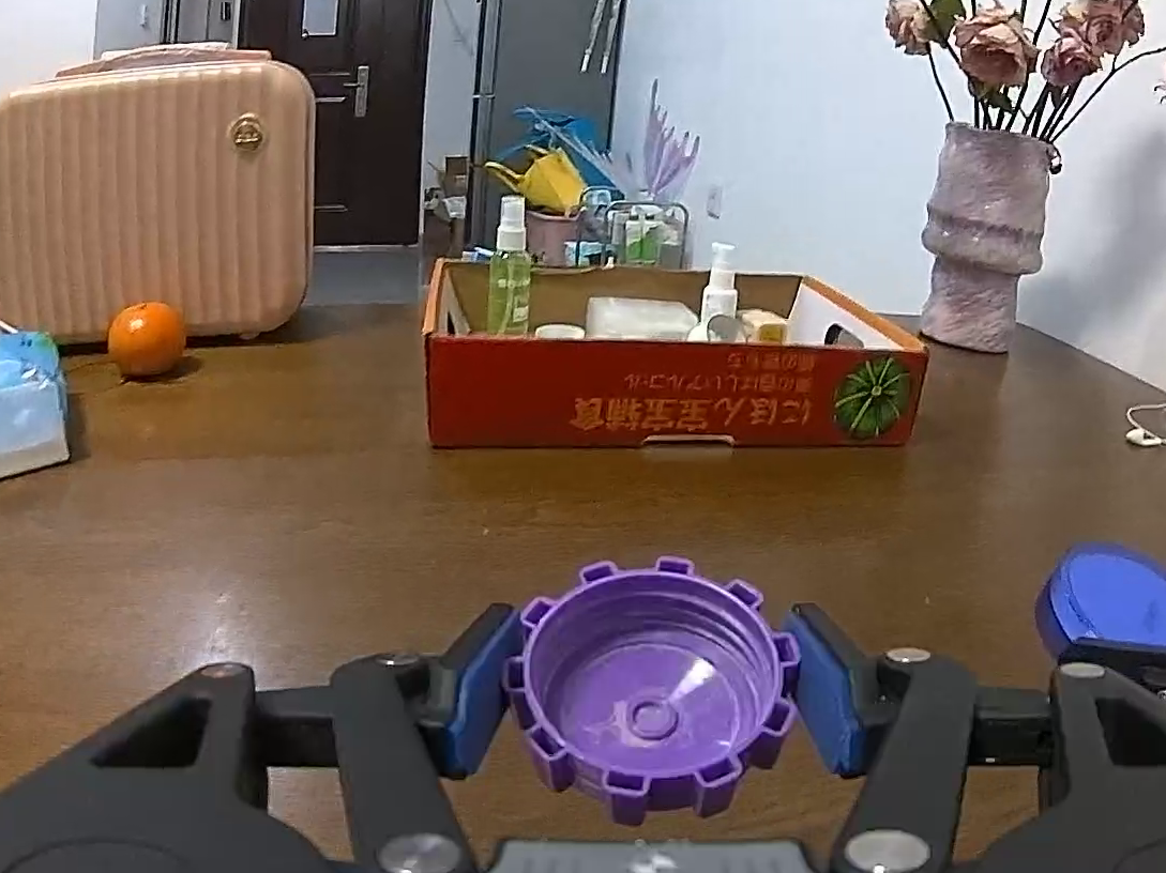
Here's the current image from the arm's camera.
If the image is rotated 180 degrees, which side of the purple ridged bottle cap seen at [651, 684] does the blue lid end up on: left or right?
Left.
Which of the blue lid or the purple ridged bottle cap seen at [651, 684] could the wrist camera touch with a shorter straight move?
The purple ridged bottle cap.
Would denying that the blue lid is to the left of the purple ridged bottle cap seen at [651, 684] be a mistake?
No.
